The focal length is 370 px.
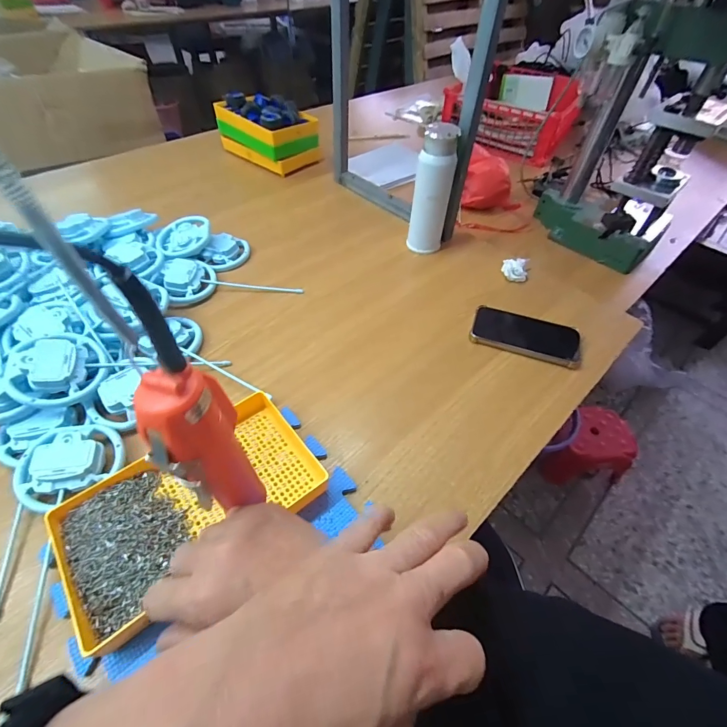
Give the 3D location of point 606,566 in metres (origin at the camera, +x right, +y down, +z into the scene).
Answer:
(0.734, 0.614, 1.133)

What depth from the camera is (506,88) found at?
56.24 inches

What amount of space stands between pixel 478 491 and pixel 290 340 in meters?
0.35

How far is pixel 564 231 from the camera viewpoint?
2.818ft

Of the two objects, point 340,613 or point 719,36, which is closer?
point 340,613

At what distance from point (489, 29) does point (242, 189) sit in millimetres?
634

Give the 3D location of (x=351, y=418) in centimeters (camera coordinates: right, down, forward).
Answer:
(-1.6, 7.2, 49.3)

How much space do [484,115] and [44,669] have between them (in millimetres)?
1471

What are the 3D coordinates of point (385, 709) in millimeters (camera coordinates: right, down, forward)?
(8, 128, 138)

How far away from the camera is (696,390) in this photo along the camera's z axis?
1.61 m

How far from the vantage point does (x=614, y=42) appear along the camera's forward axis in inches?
24.36

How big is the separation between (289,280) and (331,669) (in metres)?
0.62

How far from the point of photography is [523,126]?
1097 mm

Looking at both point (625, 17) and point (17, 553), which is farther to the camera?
point (625, 17)

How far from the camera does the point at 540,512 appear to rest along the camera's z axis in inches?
47.84

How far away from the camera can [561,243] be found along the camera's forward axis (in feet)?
2.84

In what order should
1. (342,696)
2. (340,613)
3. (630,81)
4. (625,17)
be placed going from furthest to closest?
(630,81)
(625,17)
(340,613)
(342,696)

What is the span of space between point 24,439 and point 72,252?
46.1 cm

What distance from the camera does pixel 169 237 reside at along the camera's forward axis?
69.9 cm

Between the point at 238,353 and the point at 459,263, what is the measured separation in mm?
456

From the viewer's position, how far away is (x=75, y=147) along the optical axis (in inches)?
47.18

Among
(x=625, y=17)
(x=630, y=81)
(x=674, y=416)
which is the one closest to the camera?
(x=625, y=17)

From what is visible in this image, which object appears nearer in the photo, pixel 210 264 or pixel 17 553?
pixel 17 553
